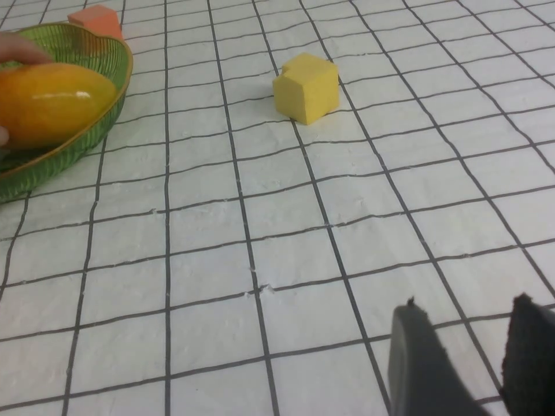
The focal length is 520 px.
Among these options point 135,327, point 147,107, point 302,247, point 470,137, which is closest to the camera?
point 135,327

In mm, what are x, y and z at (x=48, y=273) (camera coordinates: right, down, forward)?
(-139, 40, 316)

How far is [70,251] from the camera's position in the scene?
0.328 metres

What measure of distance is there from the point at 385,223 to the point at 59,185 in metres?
0.234

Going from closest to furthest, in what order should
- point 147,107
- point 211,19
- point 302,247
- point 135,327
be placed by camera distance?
point 135,327, point 302,247, point 147,107, point 211,19

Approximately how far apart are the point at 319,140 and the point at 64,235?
0.619ft

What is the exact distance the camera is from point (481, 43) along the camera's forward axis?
465 mm

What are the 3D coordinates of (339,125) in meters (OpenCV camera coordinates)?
(0.047, -0.063, 0.398)

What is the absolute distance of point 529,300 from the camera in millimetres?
259

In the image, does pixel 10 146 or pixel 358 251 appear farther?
pixel 10 146

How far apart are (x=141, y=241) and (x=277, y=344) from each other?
0.386 ft

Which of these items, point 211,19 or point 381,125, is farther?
point 211,19

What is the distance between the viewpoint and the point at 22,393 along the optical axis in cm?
25.9

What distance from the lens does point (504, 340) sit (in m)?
0.251

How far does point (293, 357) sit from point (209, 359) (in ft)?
0.139

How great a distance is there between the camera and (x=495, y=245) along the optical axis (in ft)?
0.969

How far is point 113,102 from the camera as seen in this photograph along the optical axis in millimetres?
393

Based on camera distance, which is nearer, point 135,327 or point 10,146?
point 135,327

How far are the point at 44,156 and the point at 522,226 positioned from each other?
0.304m

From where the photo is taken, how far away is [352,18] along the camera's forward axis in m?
0.534

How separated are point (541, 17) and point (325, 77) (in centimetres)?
24.0

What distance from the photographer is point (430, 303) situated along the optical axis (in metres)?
0.271

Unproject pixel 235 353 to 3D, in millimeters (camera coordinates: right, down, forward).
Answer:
(-21, 73, 261)
